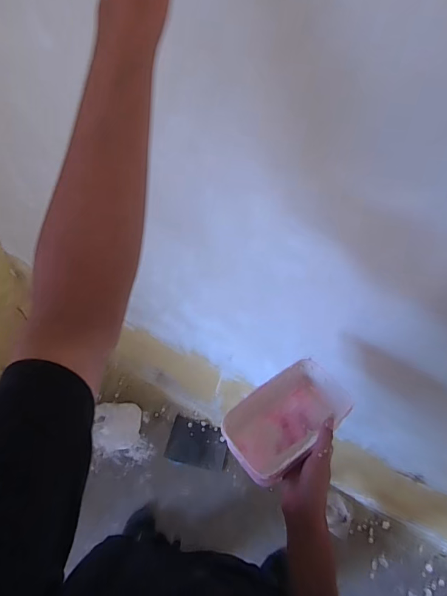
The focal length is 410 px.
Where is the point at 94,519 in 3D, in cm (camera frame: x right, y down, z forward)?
(-44.7, 76.7, 142.4)

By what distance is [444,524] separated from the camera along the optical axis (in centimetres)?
119.0

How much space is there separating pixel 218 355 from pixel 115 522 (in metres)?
0.815

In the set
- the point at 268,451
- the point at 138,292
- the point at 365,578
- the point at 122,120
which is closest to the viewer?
the point at 122,120

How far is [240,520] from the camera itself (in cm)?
139.8

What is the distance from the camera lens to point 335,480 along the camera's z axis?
59.19 inches

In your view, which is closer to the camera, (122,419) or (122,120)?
(122,120)

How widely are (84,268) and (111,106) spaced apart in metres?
0.117

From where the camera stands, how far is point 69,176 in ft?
0.997

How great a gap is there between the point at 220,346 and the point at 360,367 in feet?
1.182

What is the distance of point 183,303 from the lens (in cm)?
93.7

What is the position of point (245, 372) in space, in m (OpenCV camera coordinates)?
(0.055, 0.191, 1.053)

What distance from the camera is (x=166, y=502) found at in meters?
1.477

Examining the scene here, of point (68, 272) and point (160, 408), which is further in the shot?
point (160, 408)

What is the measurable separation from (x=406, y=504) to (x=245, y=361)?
77.6 cm

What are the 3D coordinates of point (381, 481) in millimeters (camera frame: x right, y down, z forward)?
(513, 596, 1333)

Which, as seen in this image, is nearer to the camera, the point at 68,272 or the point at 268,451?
the point at 68,272

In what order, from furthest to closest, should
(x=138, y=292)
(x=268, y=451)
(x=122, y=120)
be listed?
(x=138, y=292)
(x=268, y=451)
(x=122, y=120)

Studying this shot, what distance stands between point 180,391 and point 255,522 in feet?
1.730

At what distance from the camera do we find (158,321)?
109.7 cm

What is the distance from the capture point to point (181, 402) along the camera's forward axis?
5.276ft

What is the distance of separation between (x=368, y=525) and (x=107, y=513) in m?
0.931

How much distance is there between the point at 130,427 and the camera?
1581 millimetres
